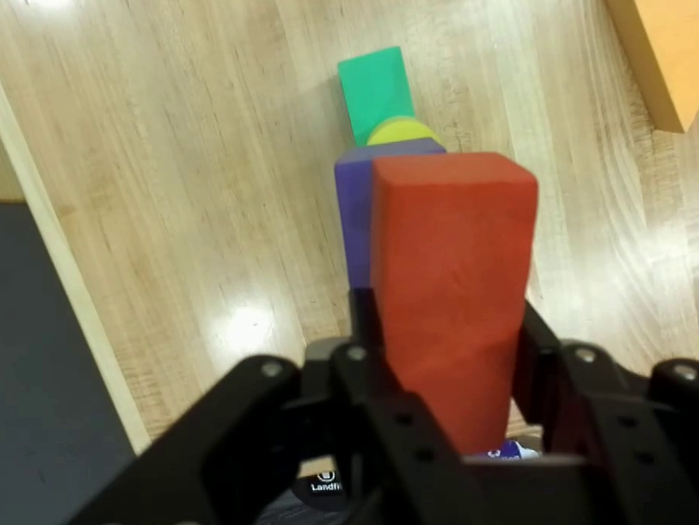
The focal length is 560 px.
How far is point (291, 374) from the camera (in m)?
0.116
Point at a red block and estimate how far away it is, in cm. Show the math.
Location: (453, 200)
Edges: (377, 299), (524, 305)
Size in pixels = √((524 - 377)² + (305 - 299)²) = 147 px
Actual size ≈ 3.6 cm
Distance from the camera = focal length · actual size / size in pixels = 560 · 3.6 / 147 = 13.7 cm
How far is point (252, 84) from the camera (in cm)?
39.9
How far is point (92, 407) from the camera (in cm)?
167.5
